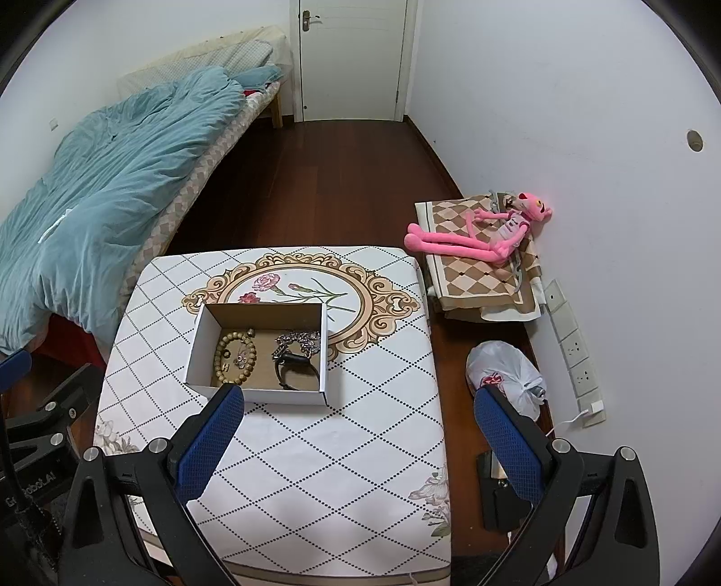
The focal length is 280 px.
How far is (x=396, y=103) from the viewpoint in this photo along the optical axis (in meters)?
1.876

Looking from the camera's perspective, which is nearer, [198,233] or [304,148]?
[198,233]

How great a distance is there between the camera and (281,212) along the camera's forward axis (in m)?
1.252

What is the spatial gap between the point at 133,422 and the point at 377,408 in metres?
0.389

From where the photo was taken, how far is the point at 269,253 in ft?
1.631

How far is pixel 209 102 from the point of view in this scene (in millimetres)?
817

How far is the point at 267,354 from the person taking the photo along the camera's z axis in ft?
1.273

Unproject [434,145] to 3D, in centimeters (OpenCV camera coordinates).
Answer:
(49.1, -104.3, 154.0)

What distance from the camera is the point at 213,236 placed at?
115.7 cm

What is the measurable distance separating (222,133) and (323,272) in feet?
2.888

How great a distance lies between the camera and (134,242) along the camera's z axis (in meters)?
0.461

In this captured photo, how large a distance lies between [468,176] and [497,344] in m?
0.841

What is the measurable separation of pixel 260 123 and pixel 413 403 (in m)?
2.439

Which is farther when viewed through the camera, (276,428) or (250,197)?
(250,197)

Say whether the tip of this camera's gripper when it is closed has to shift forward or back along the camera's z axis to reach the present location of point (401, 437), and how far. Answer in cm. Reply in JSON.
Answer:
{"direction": "forward", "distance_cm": 20.5}

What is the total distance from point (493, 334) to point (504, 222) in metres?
0.394

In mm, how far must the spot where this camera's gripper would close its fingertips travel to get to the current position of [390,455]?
248

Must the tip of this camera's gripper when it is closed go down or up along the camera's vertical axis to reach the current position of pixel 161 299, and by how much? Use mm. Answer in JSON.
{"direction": "up", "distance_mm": 51}

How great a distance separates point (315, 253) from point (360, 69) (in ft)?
6.798

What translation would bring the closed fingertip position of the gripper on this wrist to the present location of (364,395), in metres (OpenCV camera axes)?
(0.007, 0.084, 0.235)

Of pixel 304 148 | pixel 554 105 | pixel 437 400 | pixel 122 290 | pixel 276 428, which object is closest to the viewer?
pixel 276 428

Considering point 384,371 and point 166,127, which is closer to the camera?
point 384,371

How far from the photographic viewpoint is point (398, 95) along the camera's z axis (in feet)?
5.923

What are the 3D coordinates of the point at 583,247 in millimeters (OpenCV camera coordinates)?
(596, -158, 546)

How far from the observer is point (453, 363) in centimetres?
86.4

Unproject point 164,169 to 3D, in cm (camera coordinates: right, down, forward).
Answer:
(-51.2, -36.2, 53.4)

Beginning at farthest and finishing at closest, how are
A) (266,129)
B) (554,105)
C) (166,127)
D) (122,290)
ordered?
1. (266,129)
2. (166,127)
3. (554,105)
4. (122,290)
